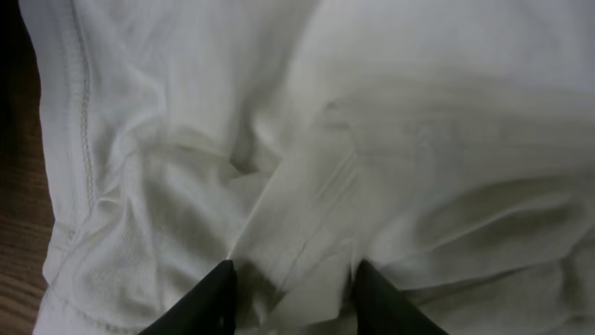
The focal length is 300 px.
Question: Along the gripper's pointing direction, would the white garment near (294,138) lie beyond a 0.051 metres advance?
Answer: Nope

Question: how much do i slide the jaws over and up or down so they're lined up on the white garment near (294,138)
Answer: Left 0.000 metres / up 0.037 metres

